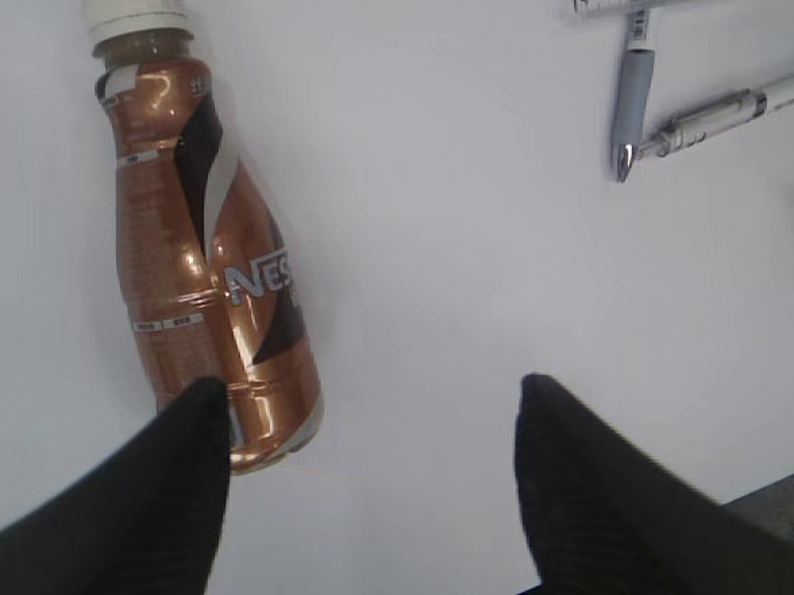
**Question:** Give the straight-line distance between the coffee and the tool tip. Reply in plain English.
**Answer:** That's about 4.2 inches.

